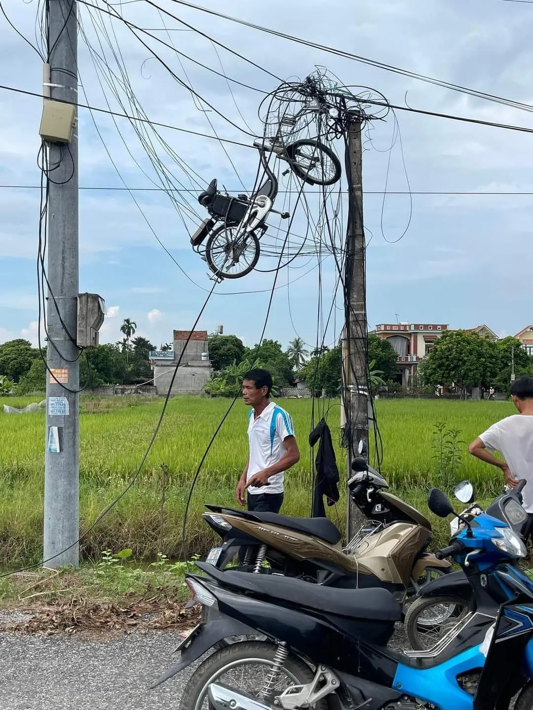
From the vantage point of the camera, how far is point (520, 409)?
143 inches

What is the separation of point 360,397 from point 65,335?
2.12 m

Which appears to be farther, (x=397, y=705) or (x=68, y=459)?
(x=68, y=459)

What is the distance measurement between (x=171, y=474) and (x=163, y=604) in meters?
3.92

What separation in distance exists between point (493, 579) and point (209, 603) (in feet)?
3.30

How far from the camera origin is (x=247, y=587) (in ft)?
7.03

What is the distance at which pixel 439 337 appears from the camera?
4403 centimetres

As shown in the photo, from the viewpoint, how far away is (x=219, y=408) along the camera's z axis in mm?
20281

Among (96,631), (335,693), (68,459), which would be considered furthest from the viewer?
(68,459)

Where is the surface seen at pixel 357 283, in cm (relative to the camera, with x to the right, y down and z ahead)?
(66, -52, 452)

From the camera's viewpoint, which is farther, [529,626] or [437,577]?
[437,577]

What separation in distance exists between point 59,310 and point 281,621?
9.68ft

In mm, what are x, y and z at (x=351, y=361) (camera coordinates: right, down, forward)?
(611, 45, 4488)

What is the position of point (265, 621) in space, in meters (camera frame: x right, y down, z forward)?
(0.00, 0.88, 2.06)

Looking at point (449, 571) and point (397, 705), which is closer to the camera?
point (397, 705)

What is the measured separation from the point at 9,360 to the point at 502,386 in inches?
1455

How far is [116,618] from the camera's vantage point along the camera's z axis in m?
3.51

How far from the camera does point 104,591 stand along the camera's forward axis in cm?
387

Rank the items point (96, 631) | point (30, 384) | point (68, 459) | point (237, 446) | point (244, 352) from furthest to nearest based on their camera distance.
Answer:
point (244, 352)
point (30, 384)
point (237, 446)
point (68, 459)
point (96, 631)

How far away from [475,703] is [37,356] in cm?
4919

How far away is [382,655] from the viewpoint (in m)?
2.15

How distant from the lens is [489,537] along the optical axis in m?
2.16

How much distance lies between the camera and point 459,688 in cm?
214
